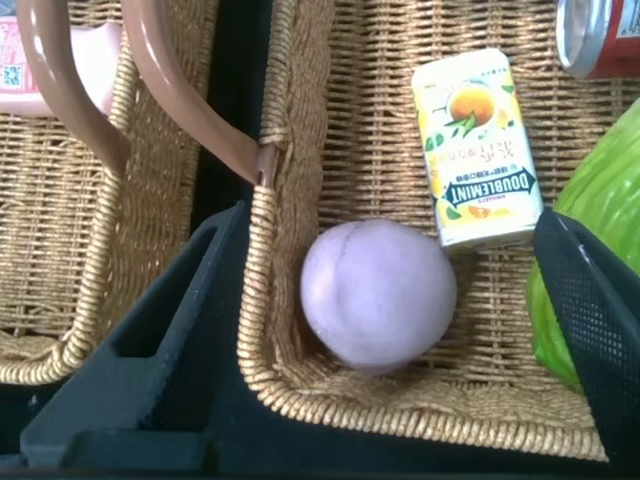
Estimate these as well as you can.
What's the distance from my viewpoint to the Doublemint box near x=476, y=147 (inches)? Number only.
6.7
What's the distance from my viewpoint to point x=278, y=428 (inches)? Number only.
8.8
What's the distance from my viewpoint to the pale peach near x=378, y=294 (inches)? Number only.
6.6
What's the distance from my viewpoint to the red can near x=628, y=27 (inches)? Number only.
6.2
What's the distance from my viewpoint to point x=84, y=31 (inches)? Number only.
9.6
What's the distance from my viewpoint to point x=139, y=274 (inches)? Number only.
8.4
